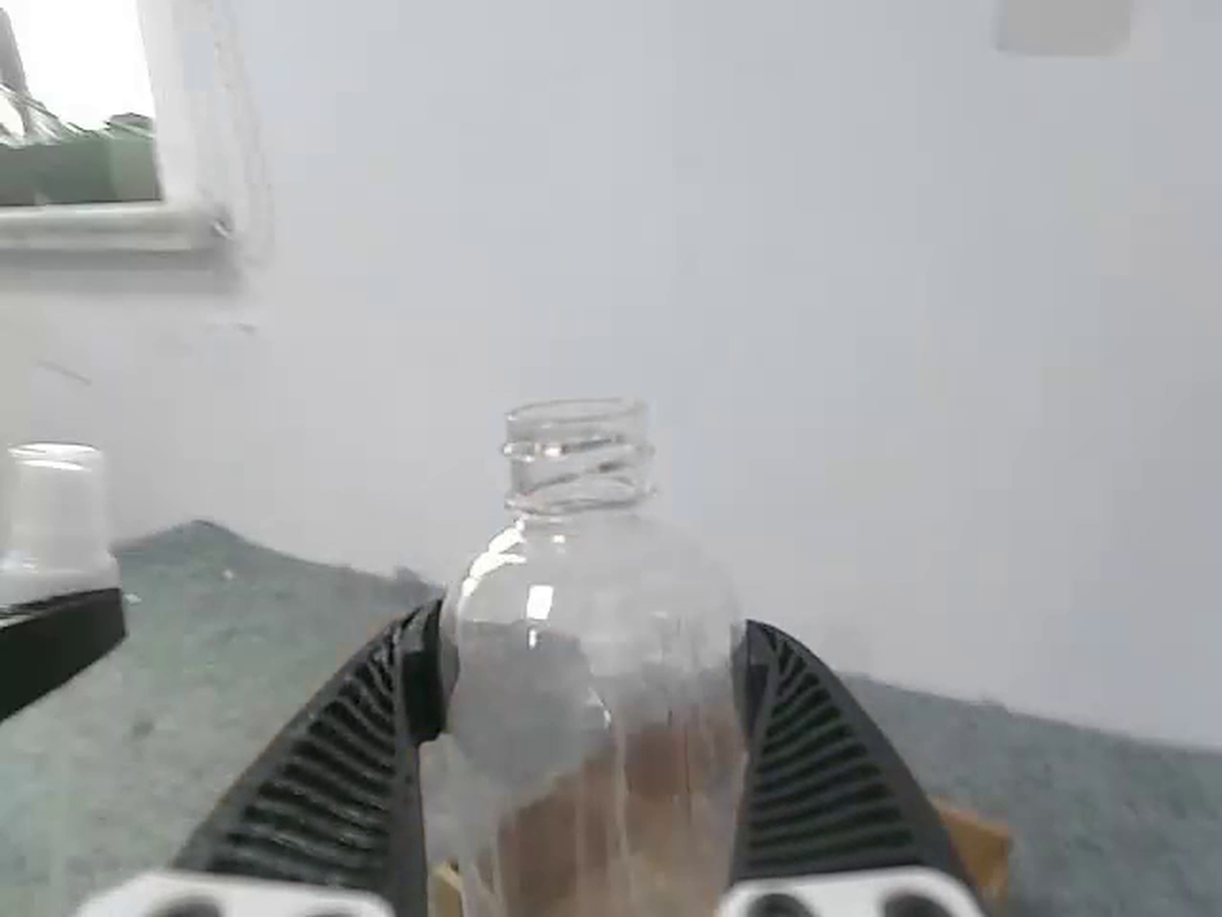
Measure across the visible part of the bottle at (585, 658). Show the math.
True size ≈ 4.0 cm
Edges: (443, 658), (734, 658)
Size in the image = 734 - 443 = 291 px
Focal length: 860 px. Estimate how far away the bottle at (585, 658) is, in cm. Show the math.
Depth = focal length * true size / size in the image = 860 * 4.0 / 291 = 11.8 cm
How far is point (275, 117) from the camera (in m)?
0.61
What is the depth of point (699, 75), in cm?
47.8
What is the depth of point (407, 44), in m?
0.55
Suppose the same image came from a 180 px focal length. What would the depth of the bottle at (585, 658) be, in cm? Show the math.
Depth = focal length * true size / size in the image = 180 * 4.0 / 291 = 2.5 cm
